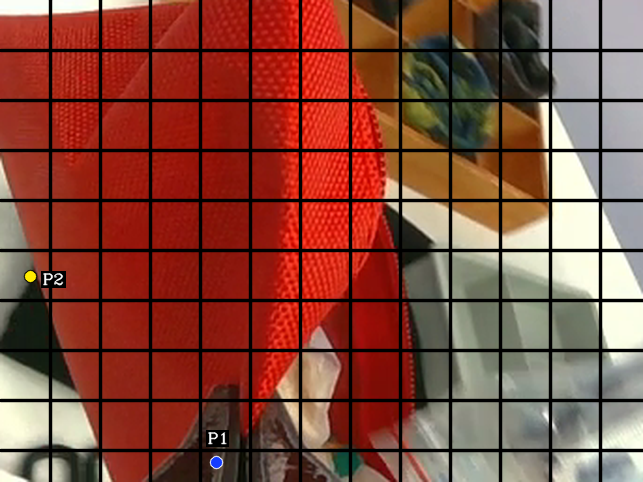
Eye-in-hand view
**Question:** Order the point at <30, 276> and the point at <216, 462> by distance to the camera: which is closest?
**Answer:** the point at <216, 462>

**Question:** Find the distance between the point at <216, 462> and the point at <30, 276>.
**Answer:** approximately 28.4 cm

